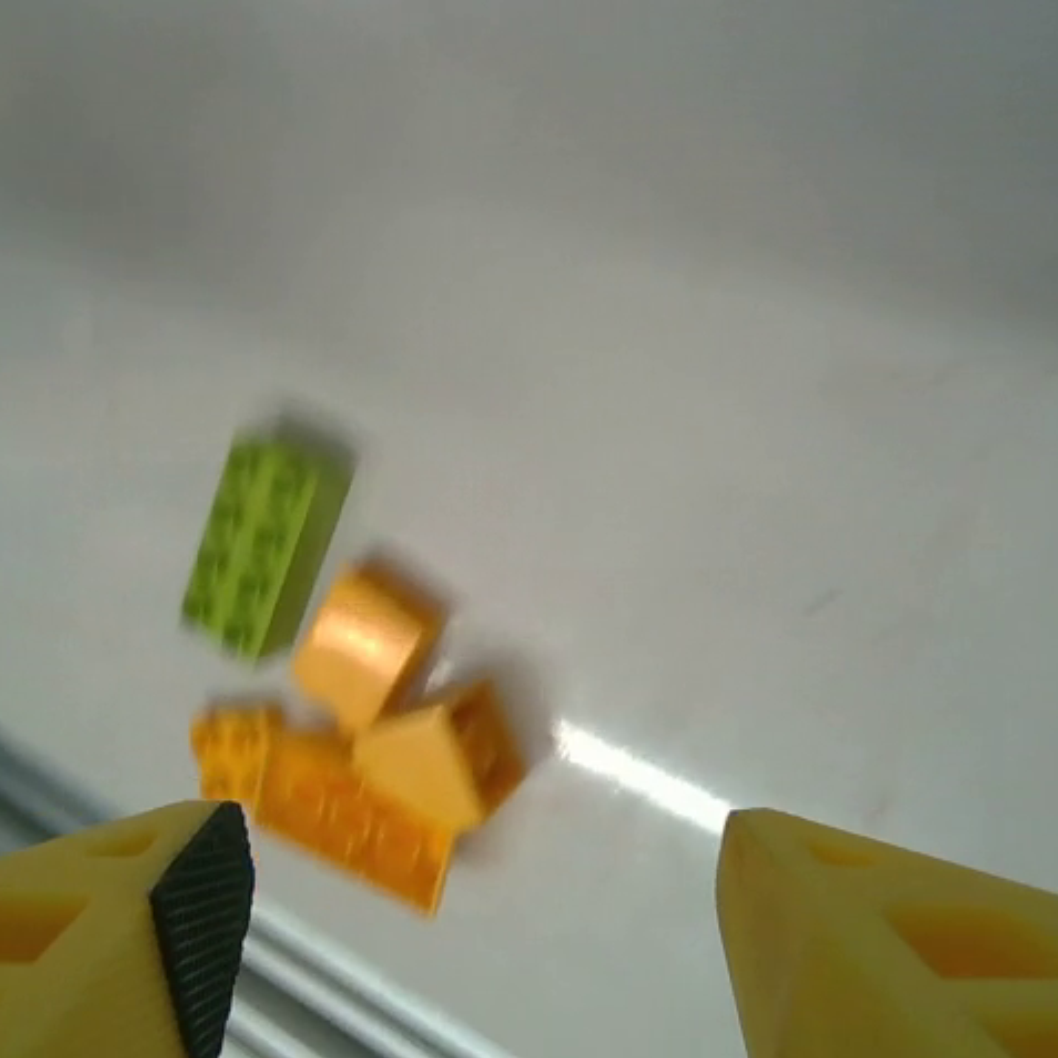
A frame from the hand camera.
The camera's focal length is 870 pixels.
1. To keep a napkin apart from the green brick near 282,486, which side of the photo, right or left, should it be placed on?
right
2. Scanning this photo from top to bottom, which do you reach first, the green brick near 282,486 or the orange block near 444,759?
the green brick
3. An arm moving in from the image's left side grabs the first object it reaches horizontally. Which is it, the orange block near 444,759 or the green brick near 282,486?
the green brick
